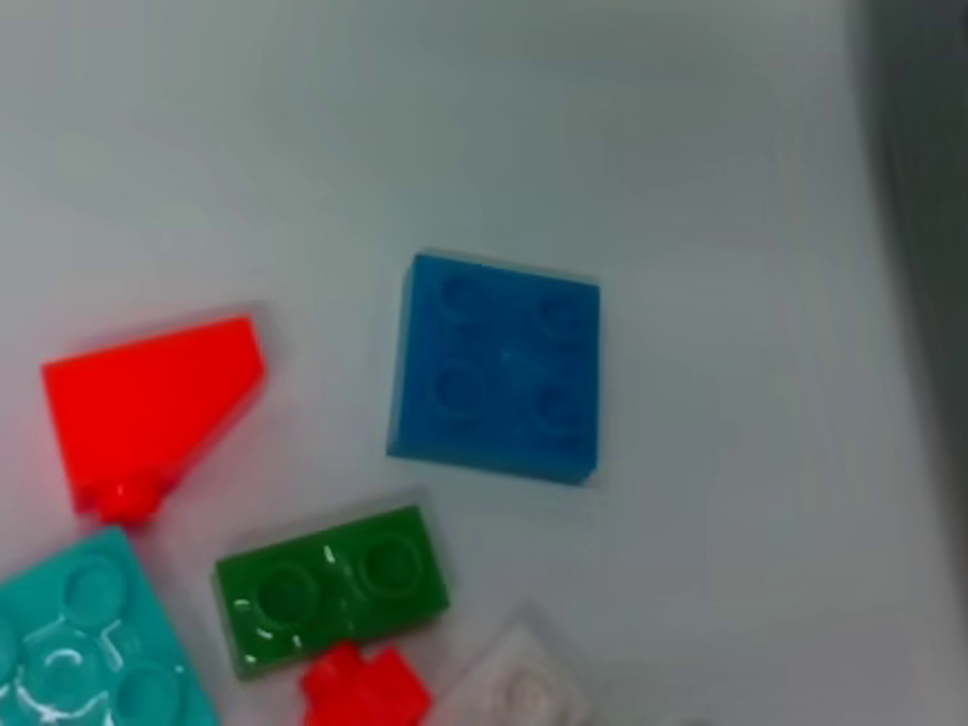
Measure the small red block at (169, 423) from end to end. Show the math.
Actual size ≈ 2.5 cm
Opposite edges: (60, 450), (239, 406)
Size in the image = sqrt((239 - 60)^2 + (450 - 406)^2) = 184 px
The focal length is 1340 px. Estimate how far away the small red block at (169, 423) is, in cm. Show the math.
Distance from the camera = focal length * actual size / size in the image = 1340 * 2.5 / 184 = 18.2 cm
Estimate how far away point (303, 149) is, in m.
0.226
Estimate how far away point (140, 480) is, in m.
0.187
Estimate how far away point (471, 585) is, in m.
0.199
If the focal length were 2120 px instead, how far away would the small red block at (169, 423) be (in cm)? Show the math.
Distance from the camera = focal length * actual size / size in the image = 2120 * 2.5 / 184 = 28.8 cm
